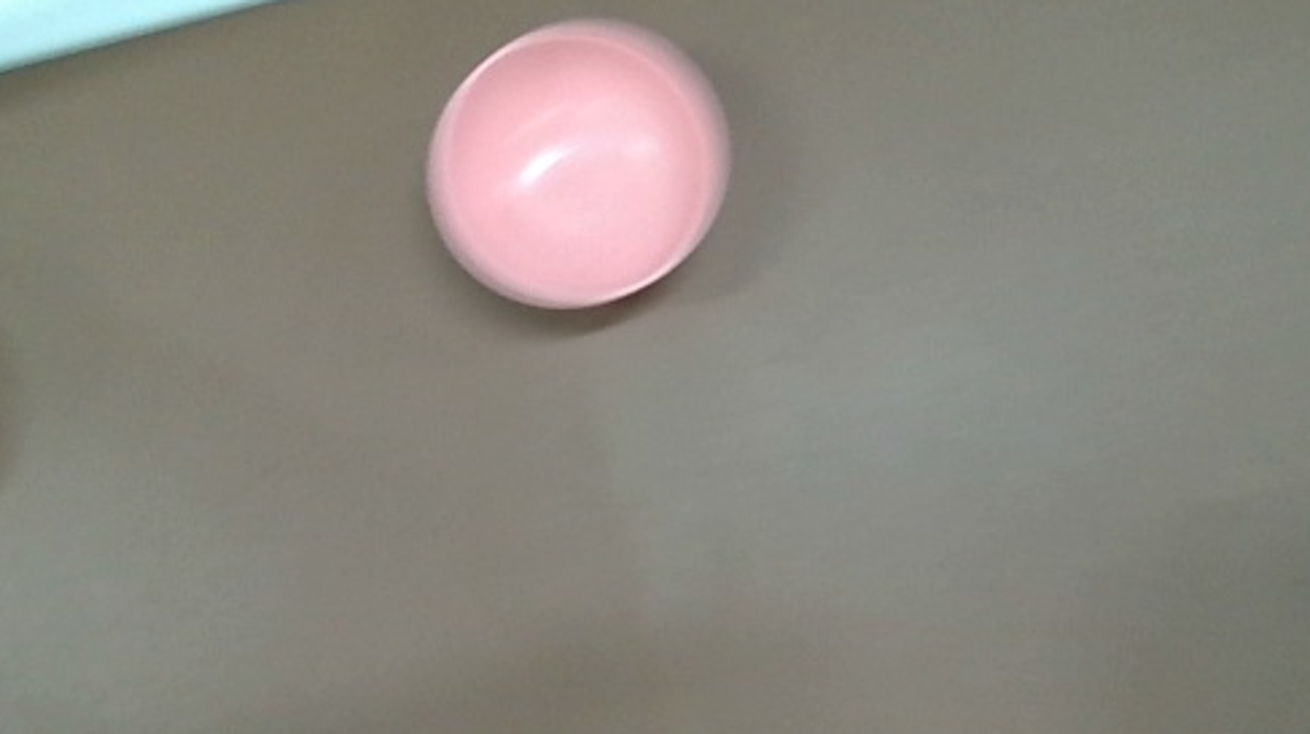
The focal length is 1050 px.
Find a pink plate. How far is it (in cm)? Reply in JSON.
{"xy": [579, 146], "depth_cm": 55.2}
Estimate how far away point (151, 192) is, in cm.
58.3
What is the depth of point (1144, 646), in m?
0.54
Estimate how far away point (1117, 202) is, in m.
0.55
